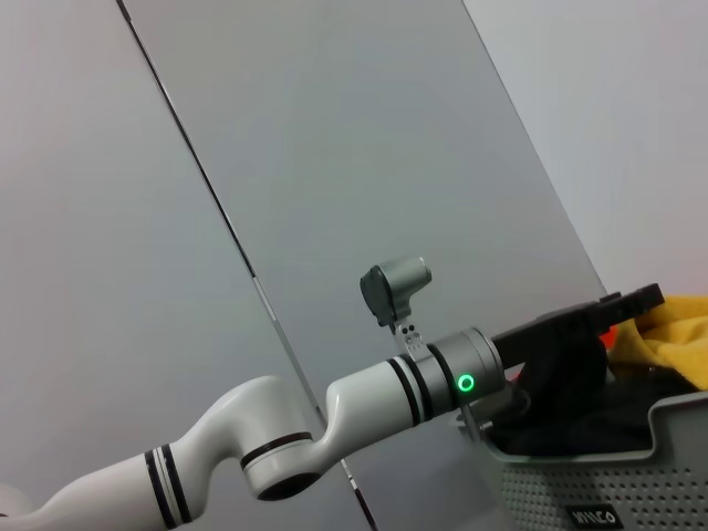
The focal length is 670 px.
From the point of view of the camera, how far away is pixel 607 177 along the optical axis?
31.42 inches

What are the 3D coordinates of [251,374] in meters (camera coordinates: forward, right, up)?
(0.798, -0.131, -0.127)

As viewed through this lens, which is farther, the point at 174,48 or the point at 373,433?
the point at 174,48

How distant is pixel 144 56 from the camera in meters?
0.82

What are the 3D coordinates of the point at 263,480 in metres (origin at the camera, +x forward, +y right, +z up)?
(0.466, -0.067, -0.147)

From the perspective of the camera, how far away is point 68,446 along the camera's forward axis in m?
0.76

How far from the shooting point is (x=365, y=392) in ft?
1.63

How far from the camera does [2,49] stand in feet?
2.63

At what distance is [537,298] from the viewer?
0.86 metres

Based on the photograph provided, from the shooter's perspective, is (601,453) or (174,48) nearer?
(601,453)

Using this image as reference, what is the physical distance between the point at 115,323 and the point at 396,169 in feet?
1.27

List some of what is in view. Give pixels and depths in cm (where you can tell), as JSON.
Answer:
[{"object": "box", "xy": [620, 491], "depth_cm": 51.4}, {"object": "towel", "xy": [675, 336]}]

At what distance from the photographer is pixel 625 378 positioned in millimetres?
563

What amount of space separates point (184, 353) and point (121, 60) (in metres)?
0.36

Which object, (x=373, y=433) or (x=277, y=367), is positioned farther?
(x=277, y=367)

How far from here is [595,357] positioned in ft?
2.01

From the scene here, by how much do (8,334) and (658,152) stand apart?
743mm

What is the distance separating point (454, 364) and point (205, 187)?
17.21 inches
